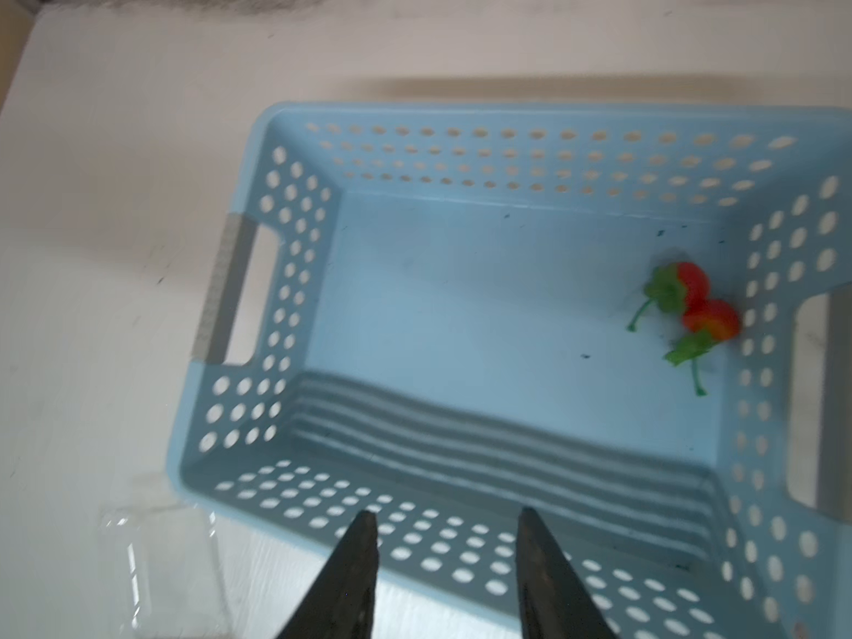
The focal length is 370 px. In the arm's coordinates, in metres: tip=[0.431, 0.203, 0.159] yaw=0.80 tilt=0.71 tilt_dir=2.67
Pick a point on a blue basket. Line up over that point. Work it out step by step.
Blue basket: pixel (531, 153)
Spot straight below the gripper: (490, 462)
Error right in the picture ≈ 0.033 m
Error up in the picture ≈ 0.163 m
Picture right, in the arm's axes = (cos(yaw), sin(yaw)) = (cos(0.80), sin(0.80)) = (0.697, 0.717)
Picture up, in the arm's axes = (-sin(yaw), cos(yaw)) = (-0.717, 0.697)
Move = error right × picture right + error up × picture up = 0.033 × (0.697, 0.717) + 0.163 × (-0.717, 0.697) = (-0.094, 0.137) m
Target = tip + move = (0.431, 0.203) + (-0.094, 0.137) = (0.337, 0.340) m
Length of the move = √((-0.094)² + 0.137²) = 0.166 m
Lined up before moving (within 0.02 m)? 0.166 ≥ 0.02, so no
